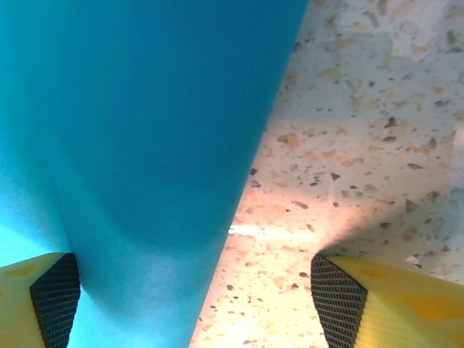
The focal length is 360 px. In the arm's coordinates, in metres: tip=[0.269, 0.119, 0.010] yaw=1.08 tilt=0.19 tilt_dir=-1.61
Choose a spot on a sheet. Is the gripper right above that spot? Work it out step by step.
Sheet: at (100, 79)
Where the gripper would land: (197, 267)
Gap right in the picture ≈ -0.019 m
Gap up in the picture ≈ 0.051 m
Picture right, in the arm's axes = (cos(yaw), sin(yaw)) = (cos(1.08), sin(1.08)) = (0.471, 0.882)
Picture up, in the arm's axes = (-sin(yaw), cos(yaw)) = (-0.882, 0.471)
Move = gap right * picture right + gap up * picture up = -0.019 * (0.471, 0.882) + 0.051 * (-0.882, 0.471) = (-0.054, 0.007) m
Goal = tip + move = (0.269, 0.119) + (-0.054, 0.007) = (0.215, 0.126) m
Distance to move = sqrt((-0.054)^2 + 0.007^2) = 0.054 m
Lined up (within 0.02 m)? 0.054 >= 0.02, so no
